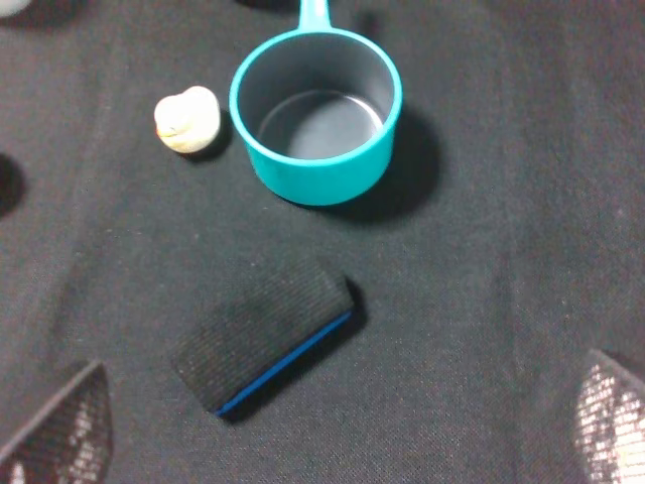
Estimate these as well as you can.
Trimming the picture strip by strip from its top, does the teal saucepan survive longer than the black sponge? No.
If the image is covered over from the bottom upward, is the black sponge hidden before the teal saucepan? Yes.
